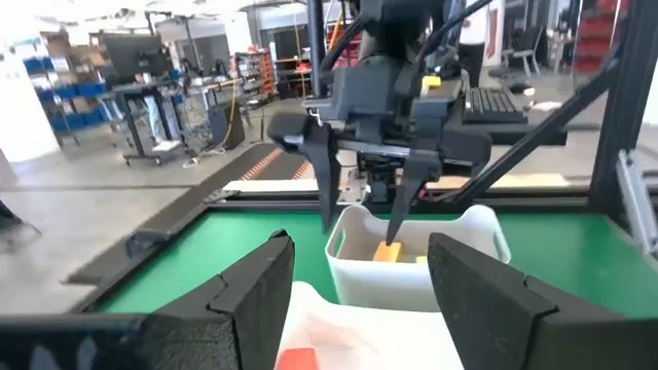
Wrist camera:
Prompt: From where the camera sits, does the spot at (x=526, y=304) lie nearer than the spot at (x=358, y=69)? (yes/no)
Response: yes

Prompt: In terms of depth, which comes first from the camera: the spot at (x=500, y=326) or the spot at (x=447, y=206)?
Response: the spot at (x=500, y=326)

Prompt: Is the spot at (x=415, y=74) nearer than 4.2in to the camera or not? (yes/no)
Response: no

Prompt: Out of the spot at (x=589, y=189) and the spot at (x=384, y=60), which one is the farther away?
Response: the spot at (x=589, y=189)

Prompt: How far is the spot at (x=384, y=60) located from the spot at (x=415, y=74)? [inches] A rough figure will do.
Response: 1in

